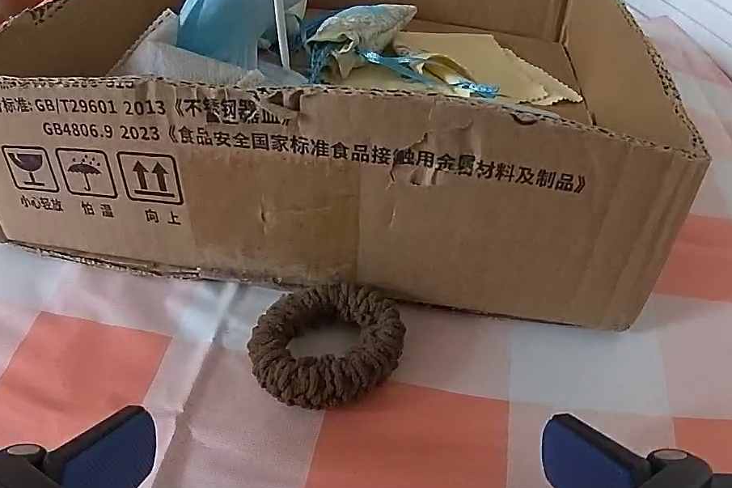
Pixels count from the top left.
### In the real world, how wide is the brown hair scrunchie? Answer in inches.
It measures about 1.9 inches.

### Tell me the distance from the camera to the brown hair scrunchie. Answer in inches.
6.7 inches from the camera.

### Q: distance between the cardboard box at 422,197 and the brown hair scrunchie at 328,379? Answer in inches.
Roughly 2.3 inches in a straight line.

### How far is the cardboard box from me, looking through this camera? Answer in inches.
Approximately 6.6 inches.

